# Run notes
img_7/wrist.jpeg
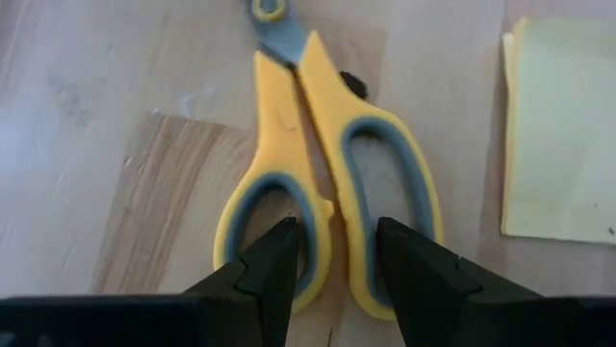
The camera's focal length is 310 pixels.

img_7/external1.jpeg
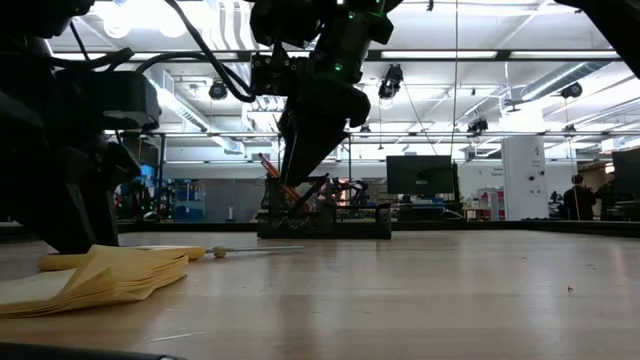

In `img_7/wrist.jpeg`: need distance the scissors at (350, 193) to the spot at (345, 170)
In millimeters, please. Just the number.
7
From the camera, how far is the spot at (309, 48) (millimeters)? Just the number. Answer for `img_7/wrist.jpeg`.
97
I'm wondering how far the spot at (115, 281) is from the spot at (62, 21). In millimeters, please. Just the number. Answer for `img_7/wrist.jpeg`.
83
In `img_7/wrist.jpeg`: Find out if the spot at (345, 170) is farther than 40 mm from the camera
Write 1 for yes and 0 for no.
1
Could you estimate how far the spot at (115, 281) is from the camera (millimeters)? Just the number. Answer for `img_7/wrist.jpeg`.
93
